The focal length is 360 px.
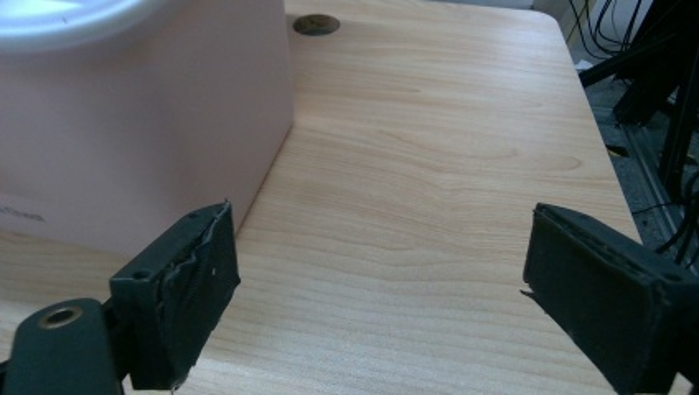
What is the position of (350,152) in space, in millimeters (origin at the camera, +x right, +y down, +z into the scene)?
(1, -31, 247)

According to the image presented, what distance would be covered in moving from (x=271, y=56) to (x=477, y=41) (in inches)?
9.14

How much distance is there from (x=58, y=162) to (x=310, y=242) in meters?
0.118

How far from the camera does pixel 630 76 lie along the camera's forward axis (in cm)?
110.5

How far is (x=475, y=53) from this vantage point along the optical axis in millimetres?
333

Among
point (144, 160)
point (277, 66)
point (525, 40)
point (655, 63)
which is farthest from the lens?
point (655, 63)

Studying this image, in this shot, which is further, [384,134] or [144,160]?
[384,134]

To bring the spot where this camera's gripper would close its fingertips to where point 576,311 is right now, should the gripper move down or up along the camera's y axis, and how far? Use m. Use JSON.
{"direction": "down", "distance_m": 0.018}

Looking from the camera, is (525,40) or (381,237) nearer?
(381,237)

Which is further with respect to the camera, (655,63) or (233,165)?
(655,63)

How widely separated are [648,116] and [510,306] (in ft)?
4.394

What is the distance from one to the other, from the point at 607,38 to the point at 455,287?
1665 mm

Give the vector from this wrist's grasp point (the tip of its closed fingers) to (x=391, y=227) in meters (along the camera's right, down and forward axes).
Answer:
(0.016, 0.011, 0.096)

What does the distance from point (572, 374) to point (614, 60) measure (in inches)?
49.20

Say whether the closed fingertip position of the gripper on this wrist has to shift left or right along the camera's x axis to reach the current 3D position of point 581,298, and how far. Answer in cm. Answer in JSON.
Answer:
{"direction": "right", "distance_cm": 3.9}

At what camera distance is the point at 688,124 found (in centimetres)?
98.0

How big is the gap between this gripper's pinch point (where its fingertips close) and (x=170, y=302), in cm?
6.4

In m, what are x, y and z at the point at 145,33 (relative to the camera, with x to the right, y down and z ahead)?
(-0.059, -0.048, 0.103)

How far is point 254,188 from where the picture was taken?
215 mm

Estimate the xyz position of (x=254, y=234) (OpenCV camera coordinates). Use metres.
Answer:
(-0.054, 0.021, 0.205)

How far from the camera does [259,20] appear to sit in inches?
7.13

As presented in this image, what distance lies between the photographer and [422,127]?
265 mm

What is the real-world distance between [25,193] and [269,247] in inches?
4.47

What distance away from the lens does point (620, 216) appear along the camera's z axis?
0.216 meters

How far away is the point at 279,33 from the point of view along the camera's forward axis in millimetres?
211

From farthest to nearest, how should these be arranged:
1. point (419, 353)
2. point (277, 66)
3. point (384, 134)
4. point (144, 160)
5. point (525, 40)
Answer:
point (525, 40) > point (384, 134) > point (277, 66) > point (419, 353) > point (144, 160)

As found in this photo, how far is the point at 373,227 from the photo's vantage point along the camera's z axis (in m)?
0.208
